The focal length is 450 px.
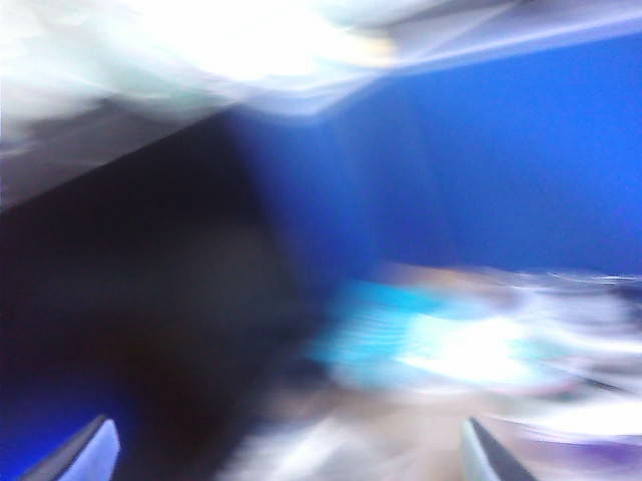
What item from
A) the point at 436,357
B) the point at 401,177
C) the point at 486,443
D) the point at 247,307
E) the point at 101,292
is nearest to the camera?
the point at 486,443

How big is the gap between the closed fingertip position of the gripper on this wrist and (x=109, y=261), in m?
0.34

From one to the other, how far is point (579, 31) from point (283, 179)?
0.43m

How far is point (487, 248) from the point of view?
2.687ft

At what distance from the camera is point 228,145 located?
0.48 m

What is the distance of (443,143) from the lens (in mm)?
753

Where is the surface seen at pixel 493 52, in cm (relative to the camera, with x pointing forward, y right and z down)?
(63.1, 22.5, -26.1)

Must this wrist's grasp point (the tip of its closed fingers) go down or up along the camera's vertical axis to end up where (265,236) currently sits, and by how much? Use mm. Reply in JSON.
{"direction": "up", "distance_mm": 43}

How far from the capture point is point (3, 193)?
33.8 cm

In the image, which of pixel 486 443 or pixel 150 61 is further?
pixel 150 61

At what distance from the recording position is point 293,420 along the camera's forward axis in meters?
0.66

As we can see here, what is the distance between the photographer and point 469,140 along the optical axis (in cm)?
72.2

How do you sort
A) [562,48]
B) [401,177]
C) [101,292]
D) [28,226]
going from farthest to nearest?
1. [401,177]
2. [562,48]
3. [101,292]
4. [28,226]

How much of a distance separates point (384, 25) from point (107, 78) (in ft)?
1.45

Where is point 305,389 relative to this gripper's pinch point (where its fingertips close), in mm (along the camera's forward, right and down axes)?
(599, -27, 187)

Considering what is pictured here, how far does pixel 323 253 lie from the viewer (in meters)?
0.79

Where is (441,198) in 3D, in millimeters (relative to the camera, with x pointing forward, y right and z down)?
(818, 202, -77)

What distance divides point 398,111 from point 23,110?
53.5 cm

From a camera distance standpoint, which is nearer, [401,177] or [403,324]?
[403,324]

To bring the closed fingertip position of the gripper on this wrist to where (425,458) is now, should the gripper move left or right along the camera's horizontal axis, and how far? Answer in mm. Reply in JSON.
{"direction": "right", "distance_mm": 126}

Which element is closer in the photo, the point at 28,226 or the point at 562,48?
the point at 28,226

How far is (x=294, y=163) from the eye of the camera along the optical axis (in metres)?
0.72

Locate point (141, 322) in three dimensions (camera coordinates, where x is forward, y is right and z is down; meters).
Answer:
(0.416, -0.171, 0.073)

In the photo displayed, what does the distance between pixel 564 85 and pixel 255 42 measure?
0.42 m

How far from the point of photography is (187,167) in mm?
446

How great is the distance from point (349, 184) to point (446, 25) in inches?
11.77

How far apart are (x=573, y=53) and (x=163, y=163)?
509mm
